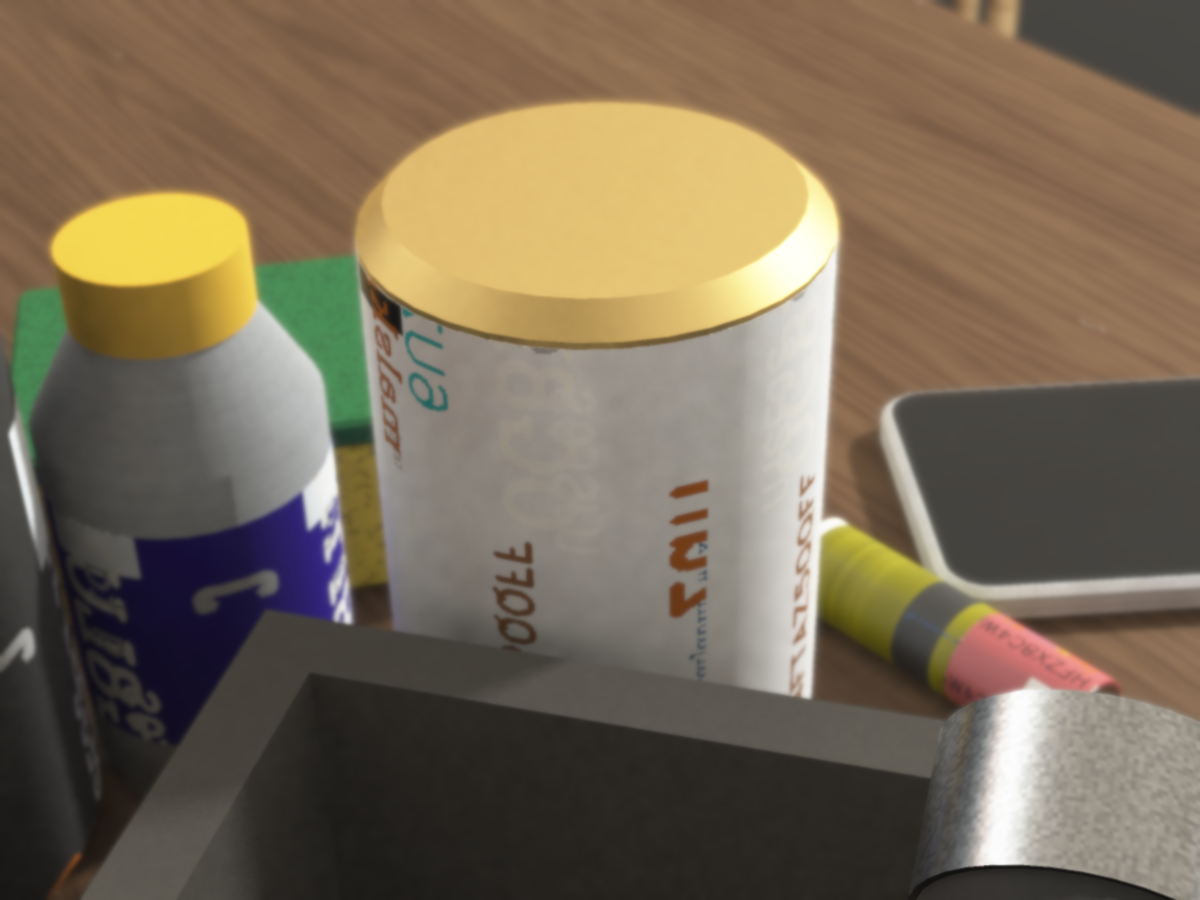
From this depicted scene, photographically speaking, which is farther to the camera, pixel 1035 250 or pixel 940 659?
pixel 1035 250

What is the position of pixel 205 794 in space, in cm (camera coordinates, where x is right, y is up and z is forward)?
(-4.8, -4.2, 23.5)

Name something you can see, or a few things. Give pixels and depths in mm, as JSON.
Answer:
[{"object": "bottle", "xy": [178, 467], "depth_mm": 298}, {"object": "can", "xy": [604, 389], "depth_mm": 242}]

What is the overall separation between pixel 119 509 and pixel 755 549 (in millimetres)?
103

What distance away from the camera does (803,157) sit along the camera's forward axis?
0.54 meters

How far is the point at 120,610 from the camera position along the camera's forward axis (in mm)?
314

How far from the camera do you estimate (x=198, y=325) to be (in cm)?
29.5

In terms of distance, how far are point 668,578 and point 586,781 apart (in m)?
0.03

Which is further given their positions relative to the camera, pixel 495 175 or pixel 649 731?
pixel 495 175

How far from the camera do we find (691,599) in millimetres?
264

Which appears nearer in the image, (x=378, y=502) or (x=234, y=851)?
(x=234, y=851)

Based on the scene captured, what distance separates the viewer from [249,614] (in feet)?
1.04

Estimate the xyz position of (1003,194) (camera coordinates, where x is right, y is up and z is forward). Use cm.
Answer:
(10.9, 6.9, 52.3)

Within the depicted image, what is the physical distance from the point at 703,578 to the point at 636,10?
1.334 feet

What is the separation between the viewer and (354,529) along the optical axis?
0.38m

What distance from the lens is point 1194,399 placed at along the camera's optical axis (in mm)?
424

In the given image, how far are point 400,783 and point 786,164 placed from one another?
0.328 feet

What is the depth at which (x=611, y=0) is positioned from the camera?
2.110 ft
